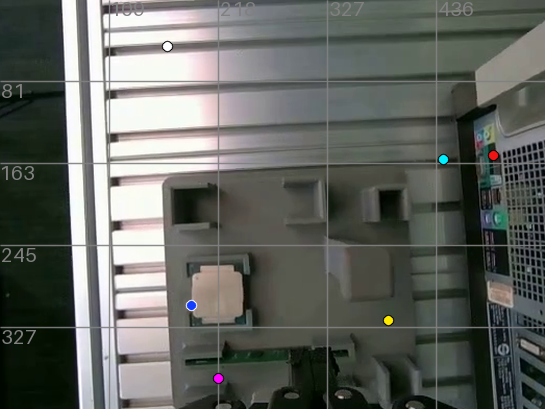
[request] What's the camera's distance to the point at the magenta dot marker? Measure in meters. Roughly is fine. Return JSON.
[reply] {"result_m": 0.36}
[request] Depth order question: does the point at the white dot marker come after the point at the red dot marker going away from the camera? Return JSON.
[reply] {"result": true}
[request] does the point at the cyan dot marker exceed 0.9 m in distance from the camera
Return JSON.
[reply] {"result": false}
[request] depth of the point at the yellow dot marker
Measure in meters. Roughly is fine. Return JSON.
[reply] {"result_m": 0.37}
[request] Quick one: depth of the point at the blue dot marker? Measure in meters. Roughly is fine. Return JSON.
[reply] {"result_m": 0.36}
